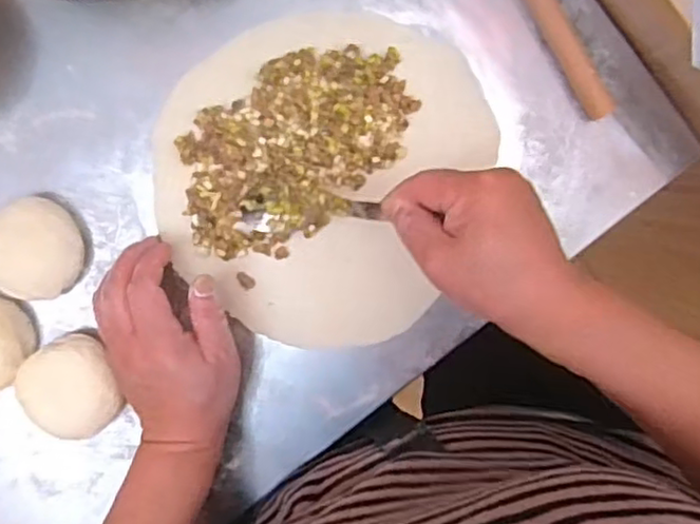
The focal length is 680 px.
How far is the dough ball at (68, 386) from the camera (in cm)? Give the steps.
Endpoints: (45, 345), (91, 438)
Actual size ≈ 7.0 cm
Size in pixels = sqrt((91 - 45)^2 + (438 - 345)^2) = 104 px
Depth = focal length * actual size / size in pixels = 680 * 7.0 / 104 = 45.8 cm
